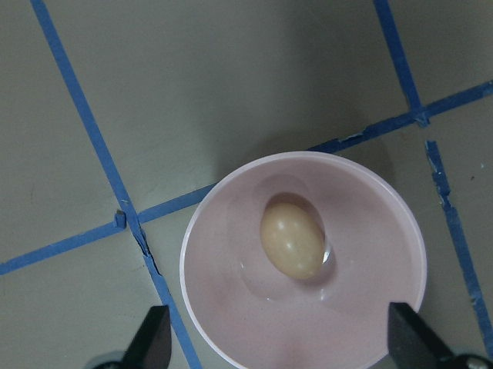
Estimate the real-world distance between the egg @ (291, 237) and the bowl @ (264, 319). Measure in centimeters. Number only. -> 6.9
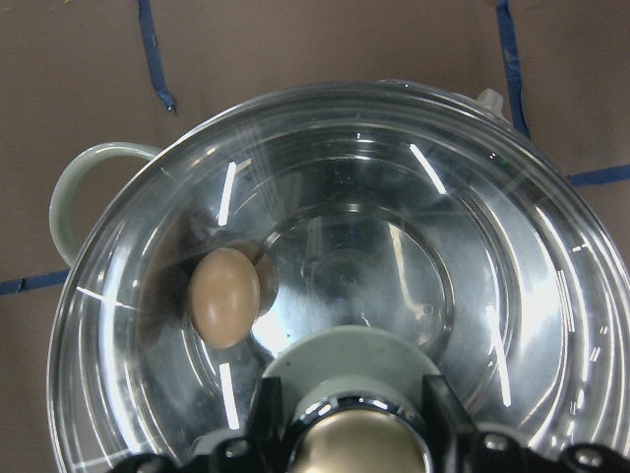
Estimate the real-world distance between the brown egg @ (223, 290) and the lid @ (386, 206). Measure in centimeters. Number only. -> 10.8
